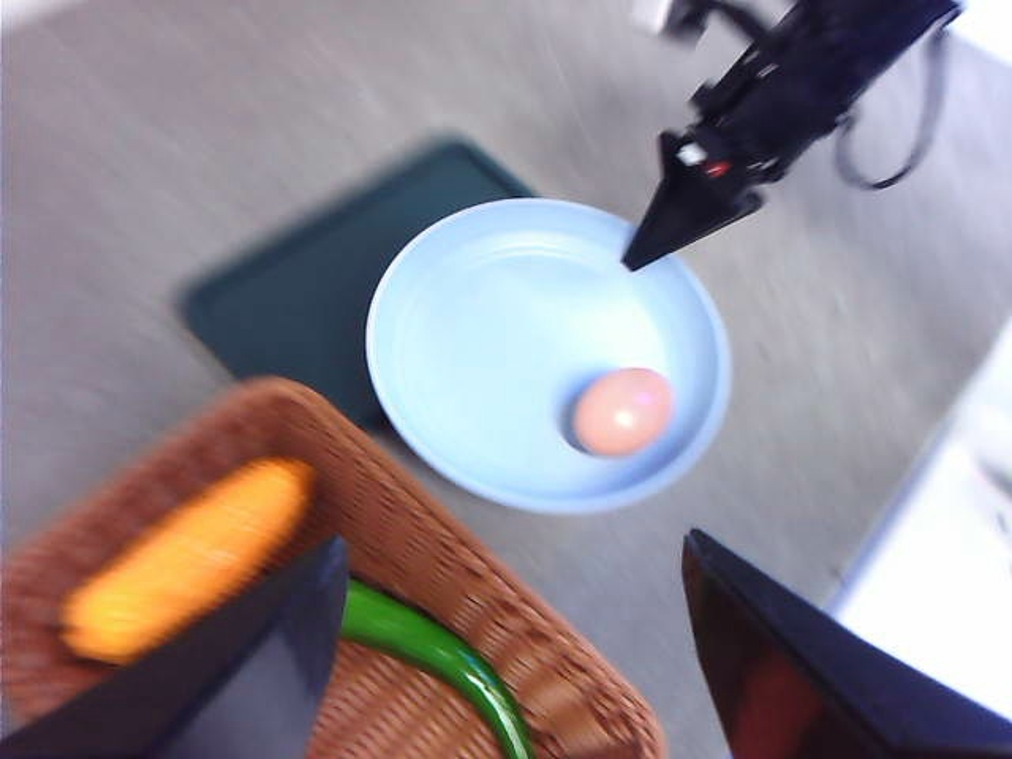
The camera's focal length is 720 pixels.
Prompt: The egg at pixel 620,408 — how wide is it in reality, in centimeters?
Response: 6.3 centimeters

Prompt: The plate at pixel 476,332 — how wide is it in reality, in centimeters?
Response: 21.9 centimeters

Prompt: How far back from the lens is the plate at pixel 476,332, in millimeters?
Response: 463 millimeters

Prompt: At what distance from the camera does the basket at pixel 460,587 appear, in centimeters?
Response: 38.0 centimeters

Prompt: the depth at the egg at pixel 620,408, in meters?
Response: 0.432 meters

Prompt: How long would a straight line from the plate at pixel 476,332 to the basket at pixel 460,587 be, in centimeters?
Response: 16.3 centimeters

